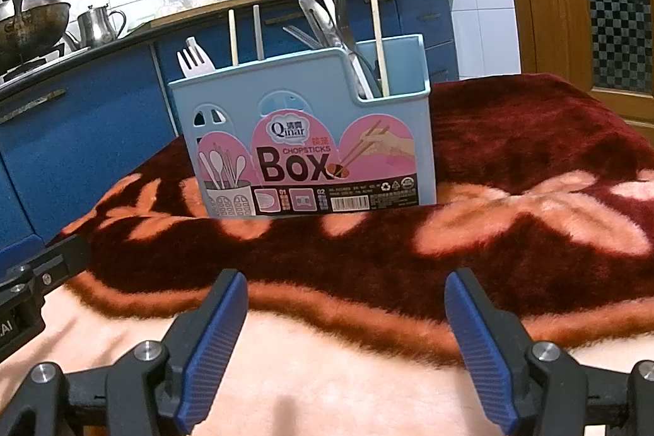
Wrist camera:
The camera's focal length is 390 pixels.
the white plastic fork range from camera - 30.5 centimetres.
the light blue utensil box at (327, 149) range from camera - 25.3 centimetres.
the light blue utensil box at (327, 149) - width - 11.2 centimetres.
